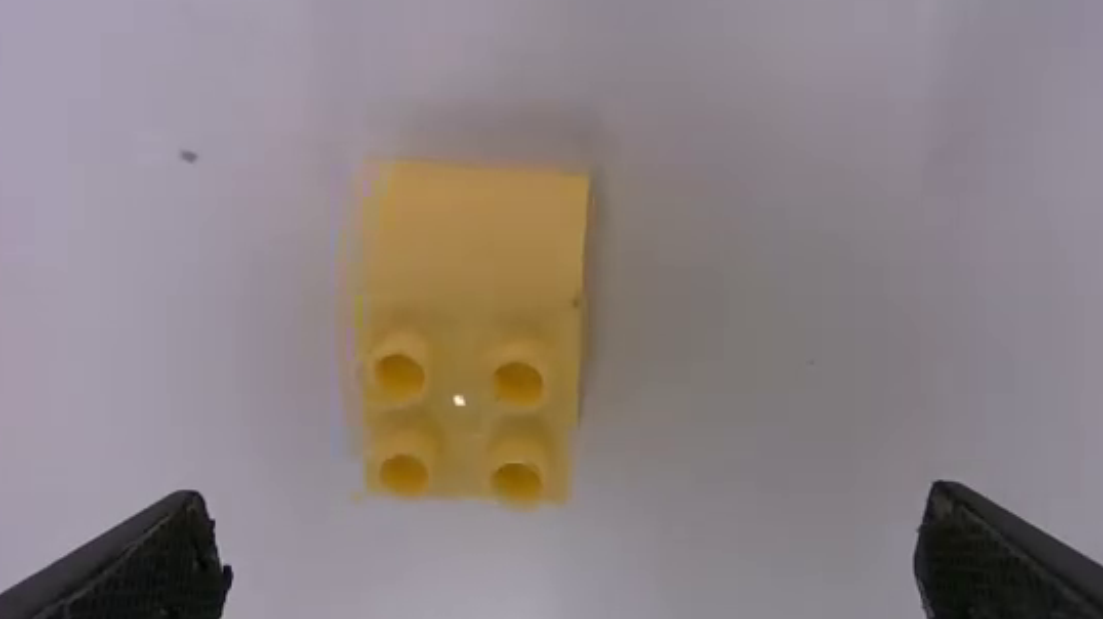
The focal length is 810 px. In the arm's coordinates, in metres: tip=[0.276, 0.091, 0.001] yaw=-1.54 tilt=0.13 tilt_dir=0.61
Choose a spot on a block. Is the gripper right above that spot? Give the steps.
Block: at (470, 333)
Spot straight below the gripper: (577, 443)
Offset right in the picture: about -0.015 m
Offset up in the picture: about 0.016 m
Picture right, in the arm's axes = (cos(yaw), sin(yaw)) = (cos(-1.54), sin(-1.54)) = (0.031, -1.000)
Picture up, in the arm's axes = (-sin(yaw), cos(yaw)) = (1.000, 0.031)
Move = offset right * picture right + offset up * picture up = -0.015 * (0.031, -1.000) + 0.016 * (1.000, 0.031) = (0.016, 0.015) m
Goal = tip + move = (0.276, 0.091) + (0.016, 0.015) = (0.292, 0.106) m
Length of the move = sqrt(0.016^2 + 0.015^2) = 0.022 m
Lined up (within 0.02 m)? 0.022 >= 0.02, so no
